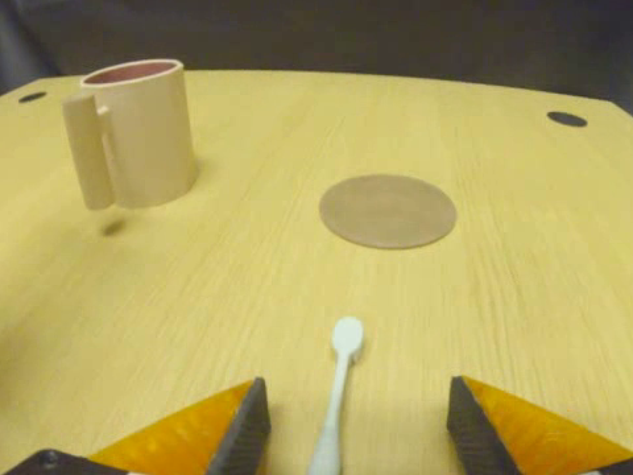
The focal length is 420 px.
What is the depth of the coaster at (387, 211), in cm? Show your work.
Actual span ≈ 9.2 cm
Edge pixels: (319, 212), (455, 212)
Apparent span = 455 − 319 = 136 px
Depth = focal length × actual span ÷ apparent span = 420 × 9.2 ÷ 136 = 28.4 cm
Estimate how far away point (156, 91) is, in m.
0.235
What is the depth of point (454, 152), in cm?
37.4
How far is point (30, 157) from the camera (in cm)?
35.1
